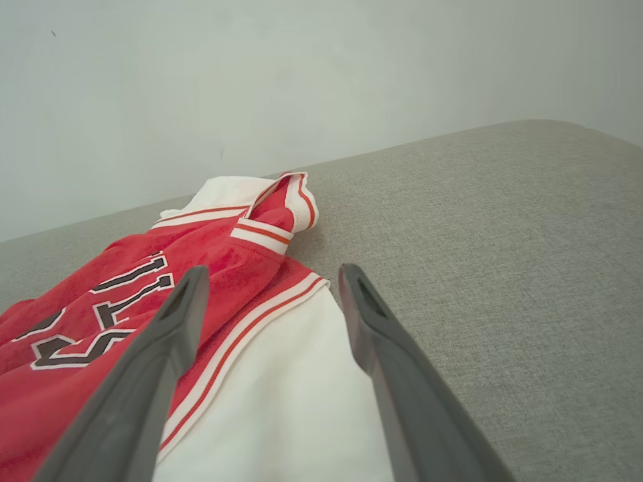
The garment at (124,301) is how far from the camera? Measure in centimetres. Just the number. 21.8
Quick one: the surface at (562,136) nearer the lens than the surface at (181,439)? No.
Along the viewing direction, how far away is the surface at (331,298)? Measure in centimetres. Just the number. 20.6
Depth of the surface at (634,444) from the viewer? Measure in centimetres. Just the number. 13.3
How far does the camera sit from the surface at (557,233)? Measure in centimetres. Just the number. 23.6
